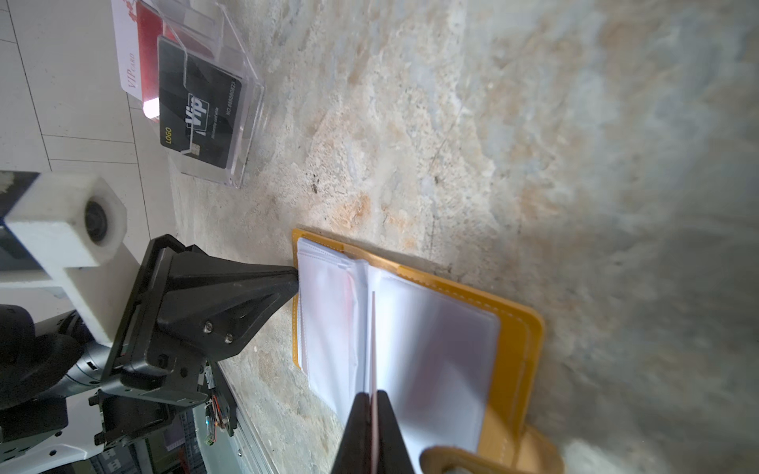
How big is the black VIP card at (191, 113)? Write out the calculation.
Actual span: about 8.3 cm
Edges: (185, 154), (201, 58)
Span in the image = sqrt((201 - 185)^2 + (154 - 58)^2) = 97 px
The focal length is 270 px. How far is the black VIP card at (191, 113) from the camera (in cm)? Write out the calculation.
Distance = focal length * actual span / span in the image = 270 * 8.3 / 97 = 23.1 cm
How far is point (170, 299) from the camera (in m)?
0.161
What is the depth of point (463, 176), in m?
0.098
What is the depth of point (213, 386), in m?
0.446
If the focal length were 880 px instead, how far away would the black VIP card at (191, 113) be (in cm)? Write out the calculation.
Distance = focal length * actual span / span in the image = 880 * 8.3 / 97 = 75.3 cm
